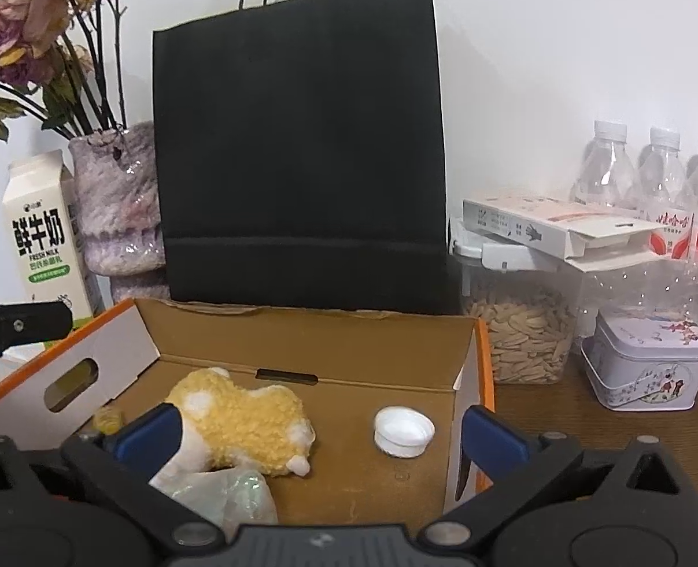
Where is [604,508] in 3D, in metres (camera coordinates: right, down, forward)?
(0.043, 0.036, 0.055)

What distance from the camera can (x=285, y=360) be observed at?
0.37 m

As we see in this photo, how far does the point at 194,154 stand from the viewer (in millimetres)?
340

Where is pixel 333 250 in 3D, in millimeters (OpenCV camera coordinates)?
(-12, -26, 335)

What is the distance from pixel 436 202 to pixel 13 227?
41.2 cm

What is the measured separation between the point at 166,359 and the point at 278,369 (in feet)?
0.41

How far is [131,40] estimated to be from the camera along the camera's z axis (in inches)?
16.56

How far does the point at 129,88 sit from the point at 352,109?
0.34m

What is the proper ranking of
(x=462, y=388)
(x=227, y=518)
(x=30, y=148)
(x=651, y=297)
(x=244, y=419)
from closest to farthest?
(x=227, y=518)
(x=244, y=419)
(x=462, y=388)
(x=651, y=297)
(x=30, y=148)

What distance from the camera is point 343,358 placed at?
352mm

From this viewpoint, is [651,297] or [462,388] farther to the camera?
[651,297]

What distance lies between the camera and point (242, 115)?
1.045 feet

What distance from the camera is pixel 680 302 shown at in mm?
328

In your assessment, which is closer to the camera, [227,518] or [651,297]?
[227,518]

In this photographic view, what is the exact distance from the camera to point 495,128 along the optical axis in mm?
377

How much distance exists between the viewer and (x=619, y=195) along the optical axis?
1.125ft

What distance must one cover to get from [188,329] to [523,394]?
0.31m
